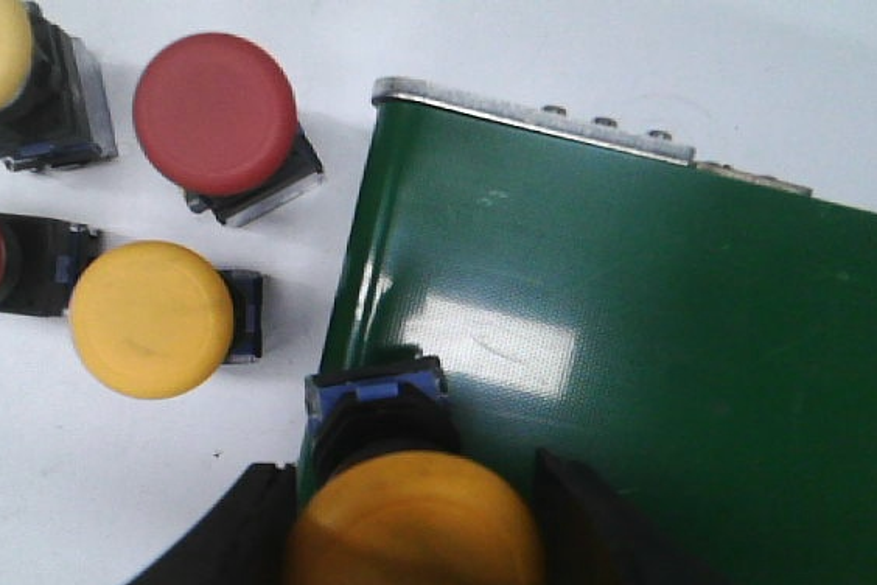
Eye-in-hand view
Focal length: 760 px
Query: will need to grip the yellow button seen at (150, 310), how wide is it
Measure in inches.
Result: 1.5 in wide.
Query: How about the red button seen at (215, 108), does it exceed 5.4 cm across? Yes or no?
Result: no
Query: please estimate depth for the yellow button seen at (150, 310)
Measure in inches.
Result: I'd estimate 7.2 in.
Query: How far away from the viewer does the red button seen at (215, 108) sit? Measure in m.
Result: 0.182 m.
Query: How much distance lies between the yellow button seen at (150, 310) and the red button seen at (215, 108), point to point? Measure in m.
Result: My estimate is 0.050 m.
